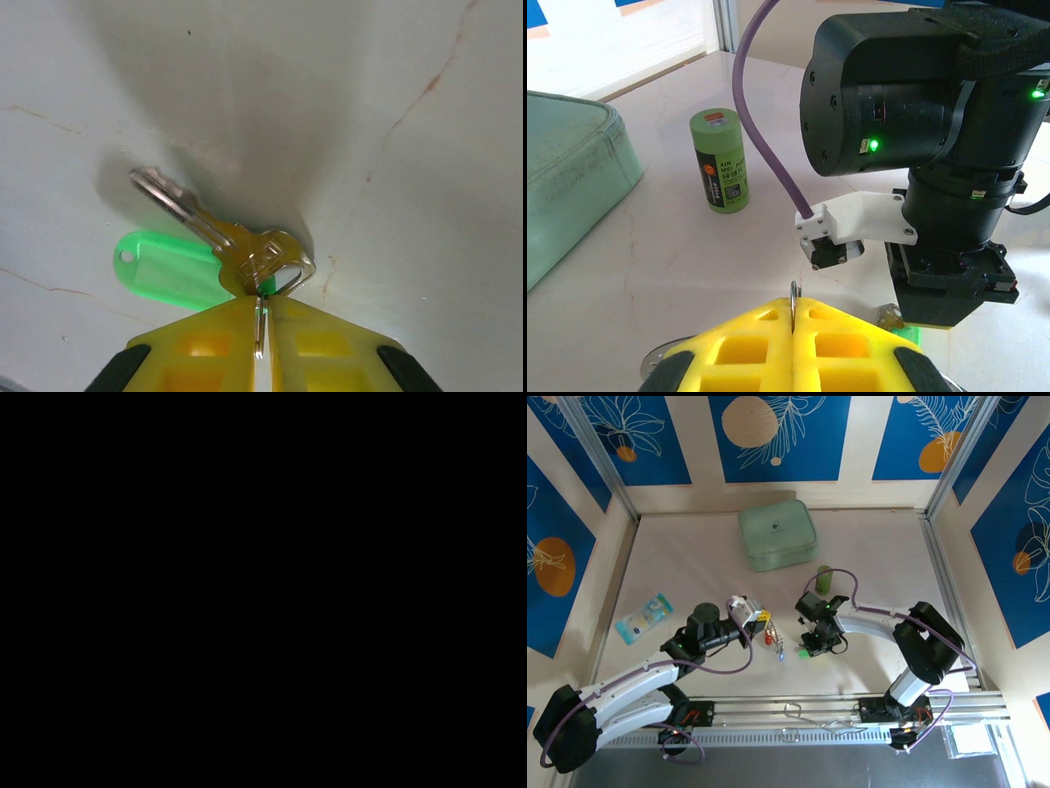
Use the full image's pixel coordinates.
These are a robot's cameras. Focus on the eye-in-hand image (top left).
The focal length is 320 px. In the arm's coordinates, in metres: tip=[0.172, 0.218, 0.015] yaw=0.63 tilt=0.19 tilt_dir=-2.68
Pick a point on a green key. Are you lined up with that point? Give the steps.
Green key: pixel (257, 262)
Where the gripper would land: (266, 302)
Gap right in the picture ≈ -0.001 m
Gap up in the picture ≈ 0.018 m
Picture right, in the arm's axes = (cos(yaw), sin(yaw)) = (cos(0.63), sin(0.63)) = (0.808, 0.589)
Picture up, in the arm's axes = (-sin(yaw), cos(yaw)) = (-0.589, 0.808)
Move = gap right * picture right + gap up * picture up = -0.001 * (0.808, 0.589) + 0.018 * (-0.589, 0.808) = (-0.011, 0.014) m
Goal = tip + move = (0.172, 0.218) + (-0.011, 0.014) = (0.161, 0.232) m
Length of the move = sqrt((-0.011)^2 + 0.014^2) = 0.018 m
Lined up (within 0.02 m)? 0.018 < 0.02, so yes
